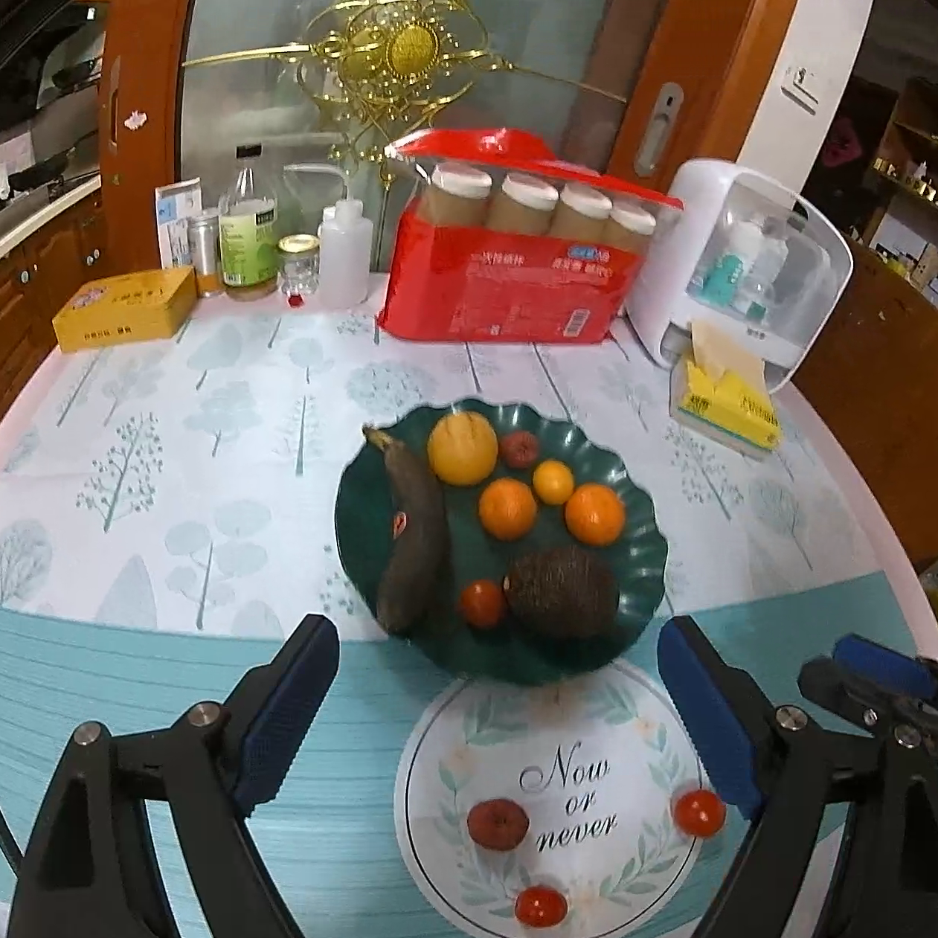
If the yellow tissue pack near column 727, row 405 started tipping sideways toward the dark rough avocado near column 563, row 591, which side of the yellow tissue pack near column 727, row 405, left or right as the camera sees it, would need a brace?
left
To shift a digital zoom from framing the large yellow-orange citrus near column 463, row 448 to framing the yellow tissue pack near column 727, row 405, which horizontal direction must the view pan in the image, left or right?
right
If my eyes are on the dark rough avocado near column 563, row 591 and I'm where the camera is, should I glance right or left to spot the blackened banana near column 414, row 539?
left
